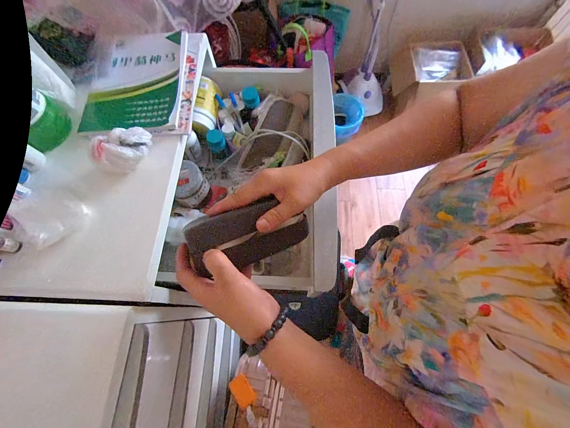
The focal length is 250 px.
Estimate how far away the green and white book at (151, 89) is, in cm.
51.4
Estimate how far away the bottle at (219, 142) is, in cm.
59.9
